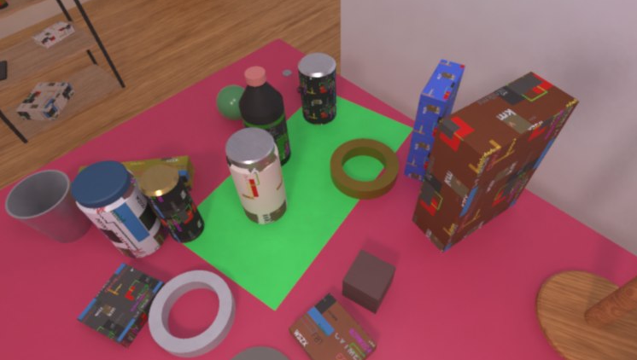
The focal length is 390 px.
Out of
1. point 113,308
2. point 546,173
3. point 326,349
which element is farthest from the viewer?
point 546,173

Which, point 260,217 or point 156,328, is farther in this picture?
point 260,217

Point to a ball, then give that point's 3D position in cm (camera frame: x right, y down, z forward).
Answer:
[230, 101], at (-16.3, -14.4, 71.8)

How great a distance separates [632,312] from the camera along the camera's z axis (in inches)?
19.73

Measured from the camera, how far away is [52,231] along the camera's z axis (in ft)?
1.894

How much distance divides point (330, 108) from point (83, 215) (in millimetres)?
442

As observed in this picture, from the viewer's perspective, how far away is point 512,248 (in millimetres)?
578

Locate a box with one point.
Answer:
[487,157]

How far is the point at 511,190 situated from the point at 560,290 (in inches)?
5.71

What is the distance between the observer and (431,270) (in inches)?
22.13

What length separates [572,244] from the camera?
0.577m

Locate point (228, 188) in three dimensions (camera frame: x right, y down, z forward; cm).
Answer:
(-15.3, 1.5, 66.7)

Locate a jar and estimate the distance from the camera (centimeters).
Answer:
[119,208], 49.9 centimeters

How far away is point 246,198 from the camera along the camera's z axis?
22.22 inches

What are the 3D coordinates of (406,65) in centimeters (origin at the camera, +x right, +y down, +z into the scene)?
(22.3, -29.3, 99.1)

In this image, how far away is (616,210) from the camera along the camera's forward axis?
79.2 centimetres

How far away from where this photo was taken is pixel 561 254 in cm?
56.8

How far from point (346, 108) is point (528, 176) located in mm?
357

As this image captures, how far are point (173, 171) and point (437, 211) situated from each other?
360 mm

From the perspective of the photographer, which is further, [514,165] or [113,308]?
[113,308]
